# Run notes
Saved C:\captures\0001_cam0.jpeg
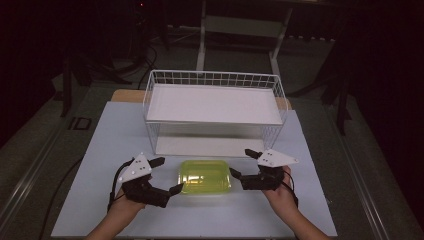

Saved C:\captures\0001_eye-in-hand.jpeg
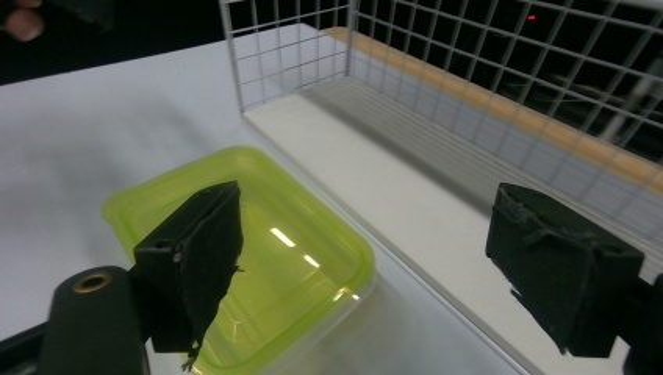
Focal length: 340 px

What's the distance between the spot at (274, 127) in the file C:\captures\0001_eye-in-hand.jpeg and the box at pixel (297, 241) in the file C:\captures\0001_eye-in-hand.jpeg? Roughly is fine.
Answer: approx. 14 centimetres
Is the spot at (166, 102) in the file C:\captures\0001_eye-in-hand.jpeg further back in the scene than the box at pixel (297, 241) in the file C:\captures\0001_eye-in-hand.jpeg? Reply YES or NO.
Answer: YES
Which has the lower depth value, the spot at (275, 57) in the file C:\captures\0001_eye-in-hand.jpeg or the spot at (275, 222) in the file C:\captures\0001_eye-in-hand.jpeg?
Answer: the spot at (275, 222) in the file C:\captures\0001_eye-in-hand.jpeg
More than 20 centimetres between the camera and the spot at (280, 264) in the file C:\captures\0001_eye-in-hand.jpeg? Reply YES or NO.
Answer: YES
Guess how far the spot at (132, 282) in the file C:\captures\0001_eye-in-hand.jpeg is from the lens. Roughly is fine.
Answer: approx. 6 centimetres
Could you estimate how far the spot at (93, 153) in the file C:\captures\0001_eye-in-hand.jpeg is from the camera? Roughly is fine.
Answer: approx. 33 centimetres
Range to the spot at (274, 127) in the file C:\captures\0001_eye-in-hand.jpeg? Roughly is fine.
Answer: approx. 35 centimetres
